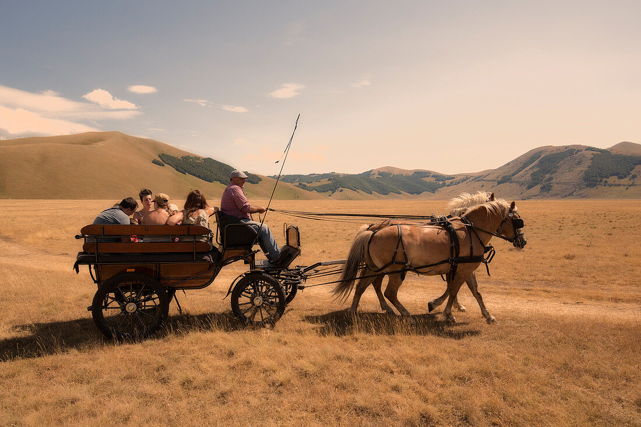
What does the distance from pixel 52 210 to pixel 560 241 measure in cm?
6137

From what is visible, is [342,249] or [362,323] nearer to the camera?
[362,323]

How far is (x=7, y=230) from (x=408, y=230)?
30.0 m

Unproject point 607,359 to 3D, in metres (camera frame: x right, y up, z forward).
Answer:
(4.35, -2.21, 4.84)

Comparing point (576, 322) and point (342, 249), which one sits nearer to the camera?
point (576, 322)

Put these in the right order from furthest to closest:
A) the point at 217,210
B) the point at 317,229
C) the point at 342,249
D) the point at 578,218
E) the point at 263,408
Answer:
the point at 578,218 → the point at 317,229 → the point at 342,249 → the point at 217,210 → the point at 263,408

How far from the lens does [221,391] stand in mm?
4148

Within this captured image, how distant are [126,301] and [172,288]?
30.6 inches

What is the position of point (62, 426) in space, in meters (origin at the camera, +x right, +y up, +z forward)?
(-2.79, -2.31, 3.46)

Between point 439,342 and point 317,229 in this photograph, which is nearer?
point 439,342

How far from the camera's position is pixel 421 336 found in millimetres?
5816

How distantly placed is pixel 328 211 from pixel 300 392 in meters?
52.0

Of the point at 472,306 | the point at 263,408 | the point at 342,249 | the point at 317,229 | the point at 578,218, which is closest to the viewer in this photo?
the point at 263,408

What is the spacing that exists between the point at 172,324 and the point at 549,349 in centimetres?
691

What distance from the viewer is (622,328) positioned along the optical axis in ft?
20.0

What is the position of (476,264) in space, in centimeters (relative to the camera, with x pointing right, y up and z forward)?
(326, -107, 669)

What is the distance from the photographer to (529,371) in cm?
454

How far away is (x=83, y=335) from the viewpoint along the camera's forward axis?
5852mm

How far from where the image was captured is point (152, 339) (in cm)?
574

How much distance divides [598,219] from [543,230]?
44.6 feet

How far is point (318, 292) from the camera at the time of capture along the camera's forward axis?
9.87m

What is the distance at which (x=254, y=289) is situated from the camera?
6.38 m

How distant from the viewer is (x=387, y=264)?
6691 millimetres
